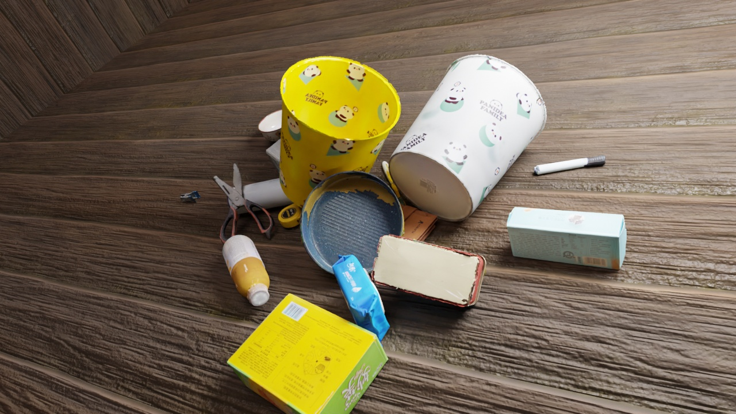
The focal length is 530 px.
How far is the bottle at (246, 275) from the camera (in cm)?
105.2
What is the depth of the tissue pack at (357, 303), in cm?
87.9
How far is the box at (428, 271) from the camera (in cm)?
85.0
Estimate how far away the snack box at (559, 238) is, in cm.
85.1
